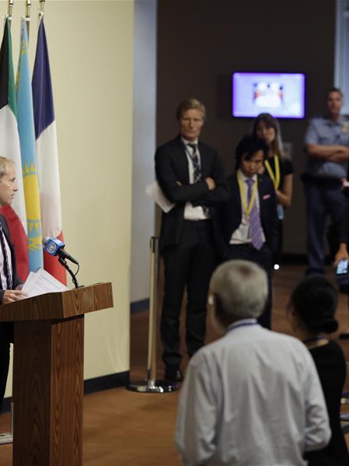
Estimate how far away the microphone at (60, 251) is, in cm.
754.2
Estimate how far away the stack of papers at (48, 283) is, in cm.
748.6
